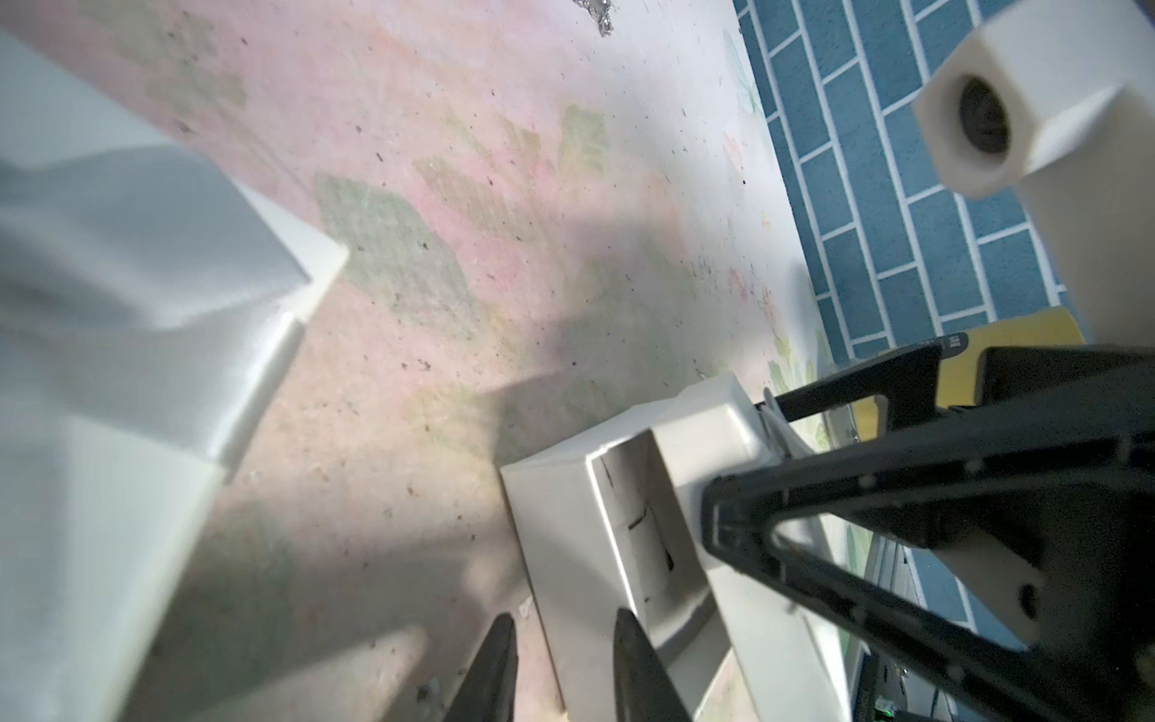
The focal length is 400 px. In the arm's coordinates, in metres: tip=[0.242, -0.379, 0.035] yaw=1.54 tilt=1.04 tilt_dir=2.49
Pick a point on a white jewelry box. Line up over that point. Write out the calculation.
White jewelry box: at (549, 563)
Spot straight below the gripper: (515, 606)
Error right in the picture ≈ 0.004 m
Error up in the picture ≈ 0.010 m
Picture right, in the arm's axes = (cos(yaw), sin(yaw)) = (cos(1.54), sin(1.54)) = (0.031, 1.000)
Picture up, in the arm's axes = (-sin(yaw), cos(yaw)) = (-1.000, 0.031)
Move = error right × picture right + error up × picture up = 0.004 × (0.031, 1.000) + 0.010 × (-1.000, 0.031) = (-0.010, 0.004) m
New position = tip + move = (0.242, -0.379) + (-0.010, 0.004) = (0.232, -0.375) m
Length of the move = √((-0.010)² + 0.004²) = 0.011 m
Lined up before the move (within 0.02 m)? 0.011 < 0.02, so yes
